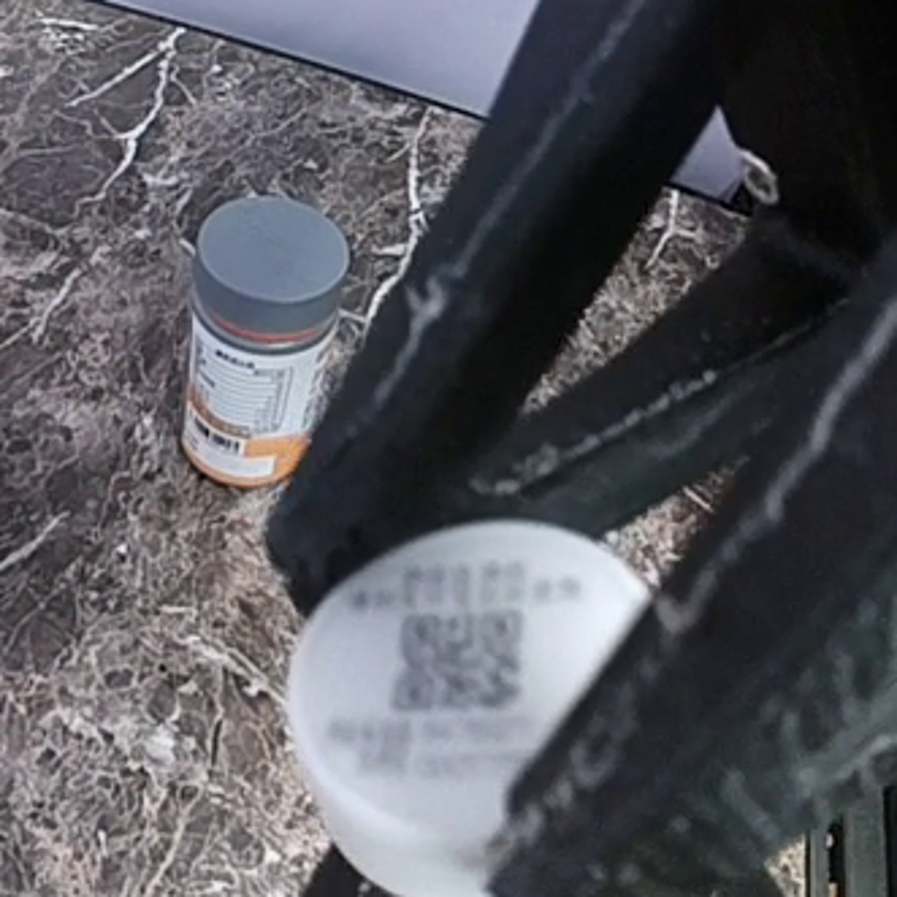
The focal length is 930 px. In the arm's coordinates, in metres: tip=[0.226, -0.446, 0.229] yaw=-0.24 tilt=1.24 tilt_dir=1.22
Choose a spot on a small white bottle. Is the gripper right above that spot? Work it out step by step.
Small white bottle: pixel (440, 668)
Spot straight below the gripper: (538, 827)
Gap right in the image ≈ -0.021 m
Gap up in the image ≈ -0.003 m
Image right, in the arm's axes = (cos(yaw), sin(yaw)) = (cos(-0.24), sin(-0.24)) = (0.971, -0.238)
Image up, in the arm's axes = (-sin(yaw), cos(yaw)) = (0.238, 0.971)
Move = gap right × image right + gap up × image up = -0.021 × (0.971, -0.238) + (-0.003) × (0.238, 0.971) = (-0.021, 0.002) m
New position = tip + move = (0.226, -0.446) + (-0.021, 0.002) = (0.205, -0.444) m
Distance to move = √((-0.021)² + 0.002²) = 0.021 m
Lined up (within 0.02 m)? 0.021 ≥ 0.02, so no
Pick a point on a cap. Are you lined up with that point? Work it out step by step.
Cap: pixel (272, 261)
Spot straight below the gripper: (538, 827)
Gap right in the image ≈ -0.052 m
Gap up in the image ≈ 0.197 m
Image right, in the arm's axes = (cos(yaw), sin(yaw)) = (cos(-0.24), sin(-0.24)) = (0.971, -0.238)
Image up, in the arm's axes = (-sin(yaw), cos(yaw)) = (0.238, 0.971)
Move = gap right × image right + gap up × image up = -0.052 × (0.971, -0.238) + 0.197 × (0.238, 0.971) = (-0.004, 0.204) m
New position = tip + move = (0.226, -0.446) + (-0.004, 0.204) = (0.222, -0.242) m
Distance to move = √((-0.004)² + 0.204²) = 0.204 m
Lined up (within 0.02 m)? 0.204 ≥ 0.02, so no
